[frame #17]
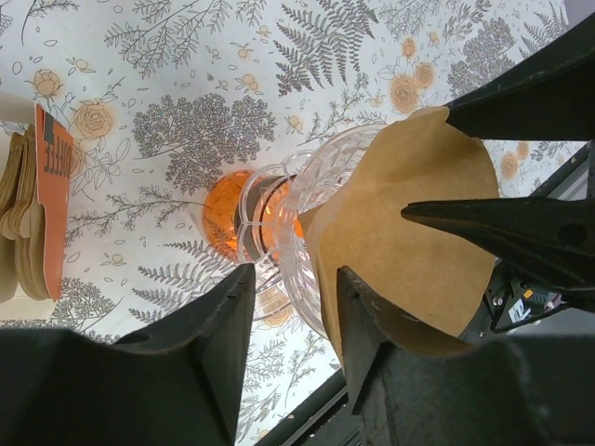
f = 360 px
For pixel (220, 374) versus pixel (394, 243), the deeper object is pixel (394, 243).
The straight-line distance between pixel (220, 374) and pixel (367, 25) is 423 millimeters.
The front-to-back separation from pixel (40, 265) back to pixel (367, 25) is 196 millimeters.
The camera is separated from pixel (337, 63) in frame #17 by 390 millimeters.
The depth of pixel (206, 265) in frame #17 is 343 millimeters.
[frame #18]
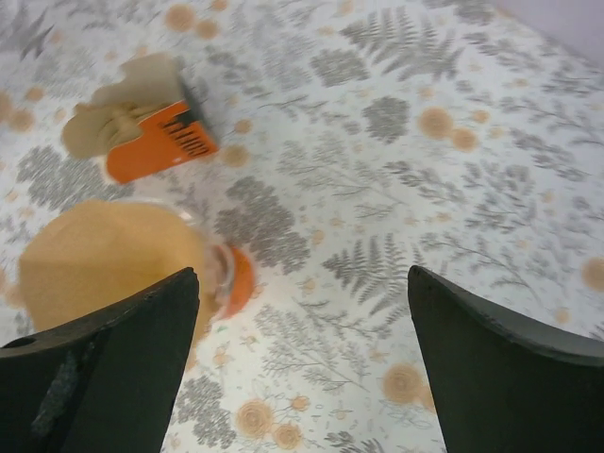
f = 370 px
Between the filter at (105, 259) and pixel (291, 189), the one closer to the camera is the filter at (105, 259).
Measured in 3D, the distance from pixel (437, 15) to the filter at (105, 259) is 491 millimeters.
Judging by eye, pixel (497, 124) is 457 millimeters from the camera.
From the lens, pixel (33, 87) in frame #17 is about 273 millimeters away.
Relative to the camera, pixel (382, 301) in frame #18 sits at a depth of 431 millimeters.
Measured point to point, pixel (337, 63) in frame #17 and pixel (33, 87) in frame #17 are 278 millimeters apart.
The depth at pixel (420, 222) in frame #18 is 443 millimeters.
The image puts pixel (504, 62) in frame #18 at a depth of 467 millimeters.
